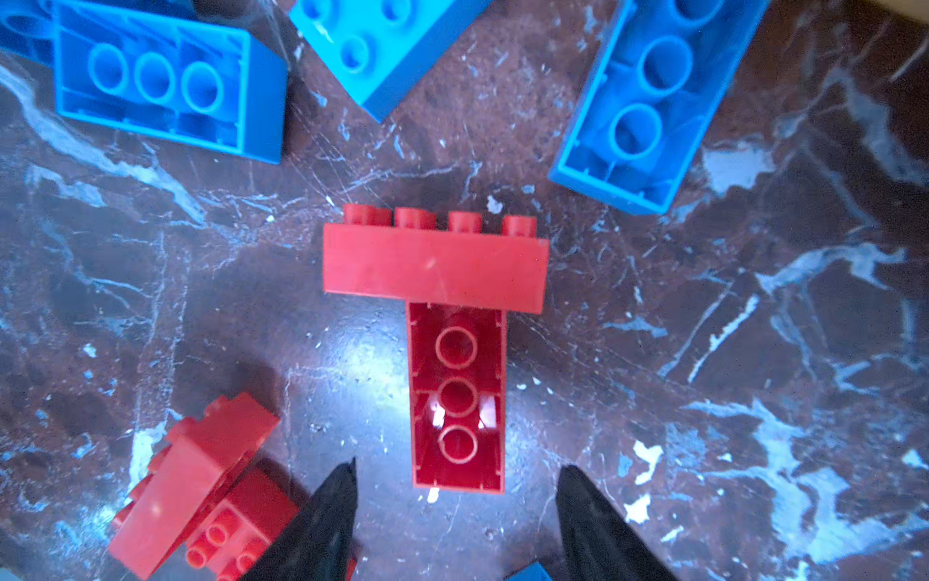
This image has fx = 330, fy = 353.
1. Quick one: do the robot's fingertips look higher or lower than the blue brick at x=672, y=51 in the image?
Lower
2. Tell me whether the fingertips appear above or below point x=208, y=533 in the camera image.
Above
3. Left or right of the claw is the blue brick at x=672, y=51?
Right
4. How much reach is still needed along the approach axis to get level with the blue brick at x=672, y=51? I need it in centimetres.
Around 4.1 centimetres
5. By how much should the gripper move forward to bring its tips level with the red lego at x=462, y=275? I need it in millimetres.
Around 22 millimetres
